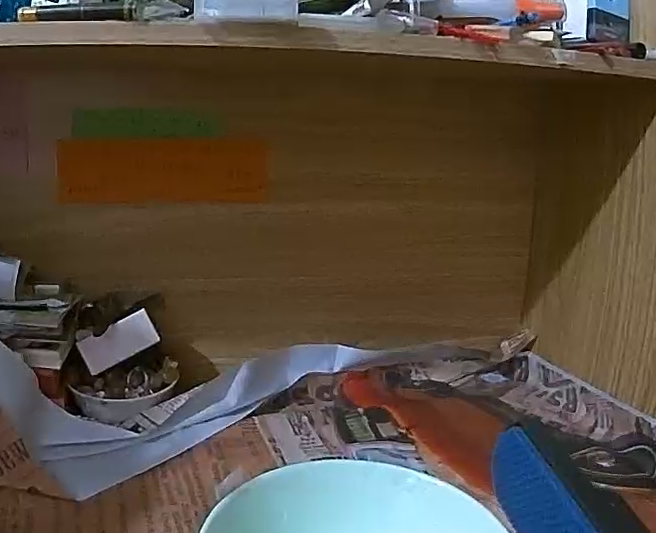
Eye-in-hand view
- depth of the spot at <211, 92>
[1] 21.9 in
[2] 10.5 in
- 1
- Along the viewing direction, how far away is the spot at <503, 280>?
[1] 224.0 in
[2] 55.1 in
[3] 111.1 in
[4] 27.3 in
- 4
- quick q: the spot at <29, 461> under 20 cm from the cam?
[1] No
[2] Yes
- 1
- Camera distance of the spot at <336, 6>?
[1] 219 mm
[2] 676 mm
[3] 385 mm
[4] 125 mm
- 3
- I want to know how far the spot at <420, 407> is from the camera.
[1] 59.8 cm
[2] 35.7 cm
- 1
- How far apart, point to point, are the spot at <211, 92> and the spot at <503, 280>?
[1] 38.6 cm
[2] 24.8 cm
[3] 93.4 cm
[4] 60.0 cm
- 1
